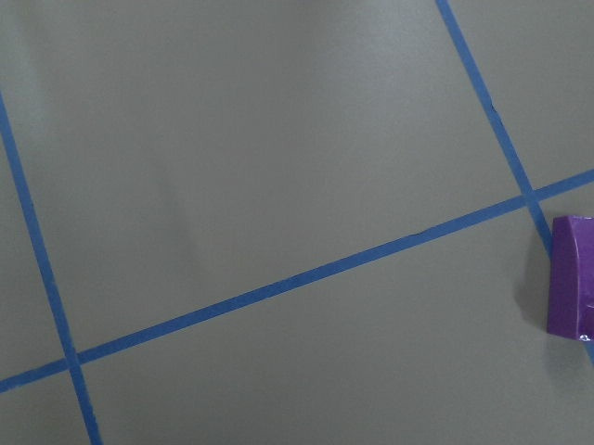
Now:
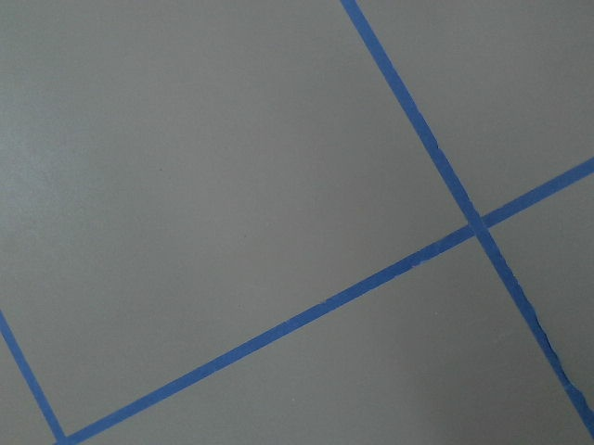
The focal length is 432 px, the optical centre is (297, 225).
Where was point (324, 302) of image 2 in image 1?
out of view
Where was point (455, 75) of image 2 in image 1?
[85, 219]
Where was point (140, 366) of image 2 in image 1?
out of view
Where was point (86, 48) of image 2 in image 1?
out of view
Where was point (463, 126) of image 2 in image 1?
[83, 266]
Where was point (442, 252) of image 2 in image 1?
[40, 379]
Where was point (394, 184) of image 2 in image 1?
[13, 307]
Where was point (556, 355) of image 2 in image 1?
out of view
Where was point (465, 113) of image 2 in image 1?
[87, 254]
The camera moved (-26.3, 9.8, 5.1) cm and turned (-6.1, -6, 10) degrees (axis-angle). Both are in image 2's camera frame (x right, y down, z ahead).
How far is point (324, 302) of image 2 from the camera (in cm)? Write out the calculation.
Same point in image 1: out of view, so can't triangulate
Estimated depth ≈ 34.9 cm
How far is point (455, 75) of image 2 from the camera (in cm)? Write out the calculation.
Same point in image 1: (85, 219)
Lens distortion: small
Corrected for the turn = (85, 219) rotated by (6.1, 6, -10) degrees = (136, 206)
Parallax in x = 136 − 455 = -319 px
Pixels from centre = 136 − 297 = -161 px
Depth = (focal length × move right − pixels from centre × move ahead) / parallax = (432 × (-26.3) − (-161) × 5.1) / (-319) = (-11361.6 − (-821.1)) / (-319) = -10540.5 / (-319) = 33.0 cm
